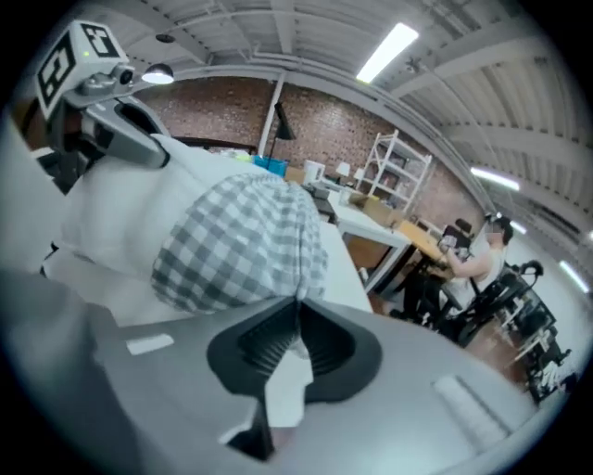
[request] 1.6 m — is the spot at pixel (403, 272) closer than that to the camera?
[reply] no
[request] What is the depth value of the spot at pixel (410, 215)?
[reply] around 3.09 m
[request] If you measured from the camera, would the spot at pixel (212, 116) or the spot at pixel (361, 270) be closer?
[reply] the spot at pixel (361, 270)
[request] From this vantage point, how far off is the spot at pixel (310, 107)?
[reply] around 2.15 m
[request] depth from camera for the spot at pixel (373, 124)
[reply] around 2.22 m
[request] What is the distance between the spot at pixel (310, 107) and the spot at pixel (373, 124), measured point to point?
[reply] around 1.31 m
